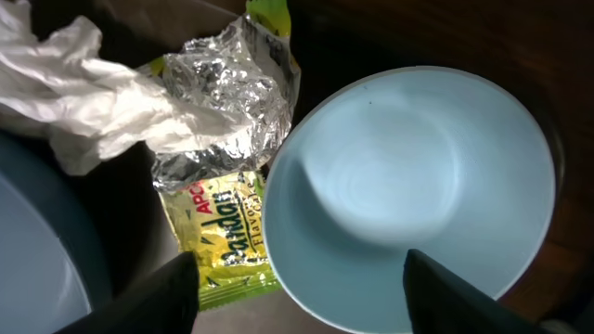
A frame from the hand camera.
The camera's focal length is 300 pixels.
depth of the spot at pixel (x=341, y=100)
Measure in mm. 112 mm
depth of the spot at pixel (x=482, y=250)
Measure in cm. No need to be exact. 14 cm
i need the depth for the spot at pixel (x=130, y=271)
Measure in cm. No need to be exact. 18 cm
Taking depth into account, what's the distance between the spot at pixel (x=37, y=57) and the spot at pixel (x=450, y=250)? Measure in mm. 209 mm
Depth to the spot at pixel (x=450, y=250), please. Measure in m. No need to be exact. 0.16 m
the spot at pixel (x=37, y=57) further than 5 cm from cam yes
